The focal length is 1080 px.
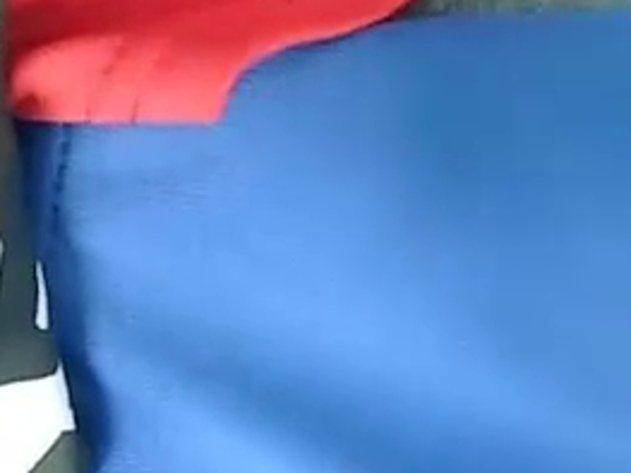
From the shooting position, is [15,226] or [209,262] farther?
[209,262]

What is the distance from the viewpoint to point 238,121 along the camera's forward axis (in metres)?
0.175

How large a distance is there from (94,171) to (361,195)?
42 mm

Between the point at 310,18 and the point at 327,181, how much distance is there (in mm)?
27

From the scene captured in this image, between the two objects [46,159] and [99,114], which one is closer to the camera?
[99,114]

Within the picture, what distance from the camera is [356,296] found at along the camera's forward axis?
18.0cm

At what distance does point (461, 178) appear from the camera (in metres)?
0.173

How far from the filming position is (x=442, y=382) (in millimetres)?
182

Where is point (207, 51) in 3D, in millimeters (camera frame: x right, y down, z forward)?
(-14, -25, 155)

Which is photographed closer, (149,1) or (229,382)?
(149,1)

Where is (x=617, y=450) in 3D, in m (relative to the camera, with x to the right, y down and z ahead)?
(0.053, 0.037, 0.182)

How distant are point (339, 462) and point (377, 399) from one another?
14 mm

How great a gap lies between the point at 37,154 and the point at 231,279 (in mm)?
35

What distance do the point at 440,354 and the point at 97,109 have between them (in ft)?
0.220

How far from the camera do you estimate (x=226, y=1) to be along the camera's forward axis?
0.156 meters

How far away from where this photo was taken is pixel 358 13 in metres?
0.161

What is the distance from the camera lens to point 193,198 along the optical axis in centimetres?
17.8

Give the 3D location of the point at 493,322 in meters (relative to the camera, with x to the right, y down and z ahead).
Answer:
(0.030, 0.014, 0.178)

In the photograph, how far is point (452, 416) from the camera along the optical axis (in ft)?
0.601

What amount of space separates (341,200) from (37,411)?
0.185 feet

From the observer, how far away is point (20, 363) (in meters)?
0.152
